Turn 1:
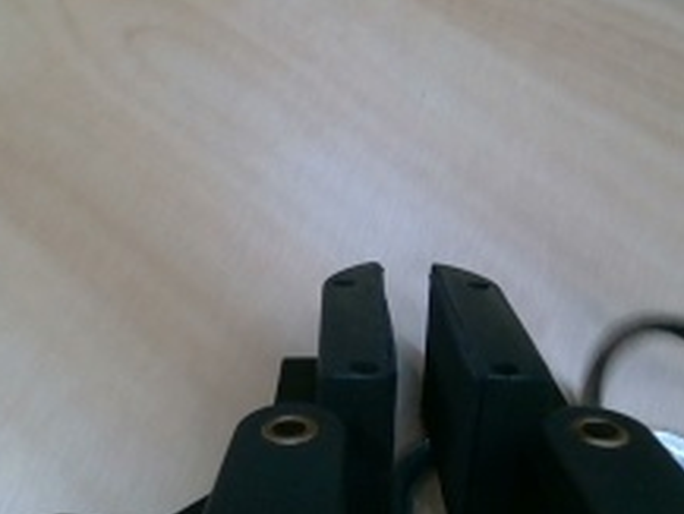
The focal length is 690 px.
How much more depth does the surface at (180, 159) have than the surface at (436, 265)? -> 3.7 centimeters.
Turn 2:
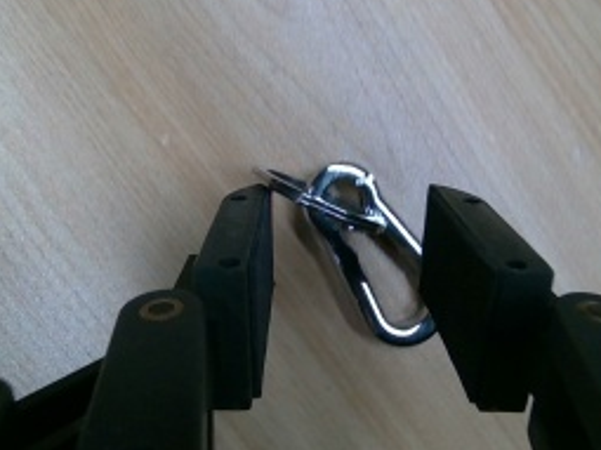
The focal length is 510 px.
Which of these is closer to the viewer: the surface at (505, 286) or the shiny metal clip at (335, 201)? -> The surface at (505, 286).
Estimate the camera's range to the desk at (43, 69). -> 10.8 centimeters.
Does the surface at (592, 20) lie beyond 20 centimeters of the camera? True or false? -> False.
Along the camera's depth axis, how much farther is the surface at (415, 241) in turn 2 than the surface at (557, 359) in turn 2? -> 6.0 centimeters.
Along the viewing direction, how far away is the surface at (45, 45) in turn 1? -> 14.5 centimeters.
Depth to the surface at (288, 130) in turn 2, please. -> 11.9 centimeters.
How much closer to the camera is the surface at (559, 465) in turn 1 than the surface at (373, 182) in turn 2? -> 6.1 centimeters.
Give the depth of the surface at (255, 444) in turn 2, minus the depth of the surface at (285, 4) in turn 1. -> -2.9 centimeters.
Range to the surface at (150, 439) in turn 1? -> 10.6 centimeters.
